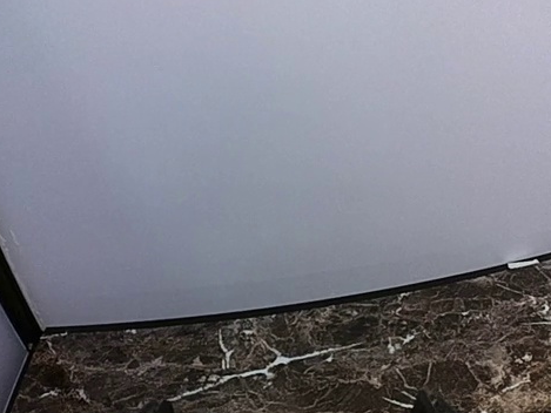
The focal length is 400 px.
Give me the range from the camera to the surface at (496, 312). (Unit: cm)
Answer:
48.6 cm.
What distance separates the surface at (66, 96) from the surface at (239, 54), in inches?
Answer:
8.1 in.
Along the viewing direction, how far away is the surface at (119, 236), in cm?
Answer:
50.2 cm.
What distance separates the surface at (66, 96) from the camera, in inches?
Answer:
16.3 in.
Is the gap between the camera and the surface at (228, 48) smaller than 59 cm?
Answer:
Yes.
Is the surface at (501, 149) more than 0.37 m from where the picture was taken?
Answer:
Yes.
